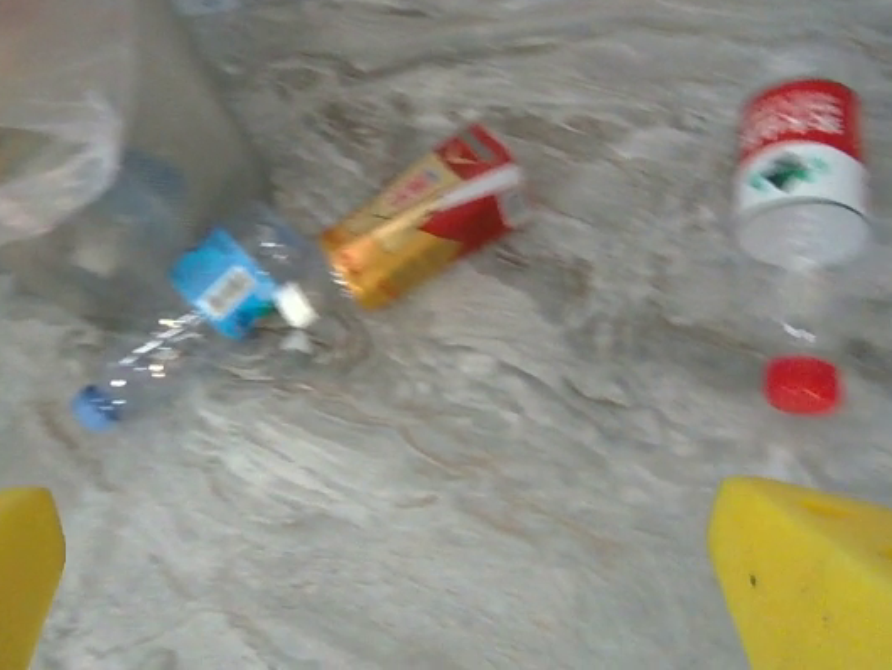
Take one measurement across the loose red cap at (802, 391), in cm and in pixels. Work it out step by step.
True size: about 2.8 cm
Opposite edges: (802, 356), (802, 414)
Size in pixels = 414 - 356 = 58 px
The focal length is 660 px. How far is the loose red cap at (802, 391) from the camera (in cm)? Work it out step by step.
Distance from the camera = focal length * true size / size in pixels = 660 * 2.8 / 58 = 31.9 cm
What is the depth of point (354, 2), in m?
0.691
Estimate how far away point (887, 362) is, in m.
0.343
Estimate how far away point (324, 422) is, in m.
0.431
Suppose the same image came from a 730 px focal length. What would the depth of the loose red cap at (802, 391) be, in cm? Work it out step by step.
Distance from the camera = focal length * true size / size in pixels = 730 * 2.8 / 58 = 35.2 cm
